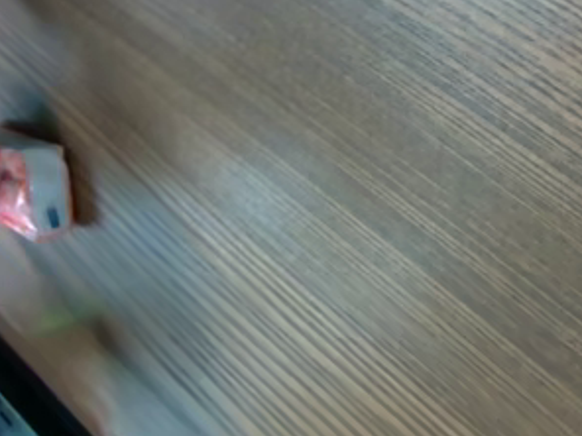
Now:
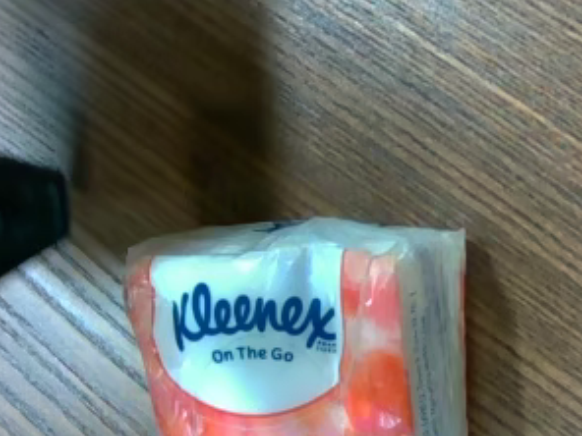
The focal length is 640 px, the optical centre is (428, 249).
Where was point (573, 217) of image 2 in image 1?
[249, 76]
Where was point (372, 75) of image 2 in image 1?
[183, 28]
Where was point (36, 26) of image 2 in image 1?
[79, 20]
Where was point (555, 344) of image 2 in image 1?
[254, 130]
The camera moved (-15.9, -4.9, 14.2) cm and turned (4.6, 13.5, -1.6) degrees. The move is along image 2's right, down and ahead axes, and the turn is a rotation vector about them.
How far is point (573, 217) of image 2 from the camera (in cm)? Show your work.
Match in image 1: (249, 76)
Lens distortion: small
Corrected for the turn = (249, 76) rotated by (-4.6, -13.5, 1.6) degrees = (82, 108)
Disparity in x = 82 - 573 = -491 px
Pixels from centre = 82 - 428 = -346 px
Depth = (focal length * move right - pixels from centre * move ahead) / disparity = (640 * (-15.9) - (-346) * 14.2) / (-491) = (-10176 - (-4913.2)) / (-491) = -5262.8 / (-491) = 10.7 cm
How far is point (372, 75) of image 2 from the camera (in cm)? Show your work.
Match in image 1: (183, 28)
Lens distortion: small
Corrected for the turn = (183, 28) rotated by (-4.6, -13.5, 1.6) degrees = (5, 50)
Disparity in x = 5 - 372 = -367 px
Pixels from centre = 5 - 428 = -423 px
Depth = (focal length * move right - pixels from centre * move ahead) / disparity = (640 * (-15.9) - (-423) * 14.2) / (-367) = (-10176 - (-6006.6)) / (-367) = -4169.4 / (-367) = 11.4 cm
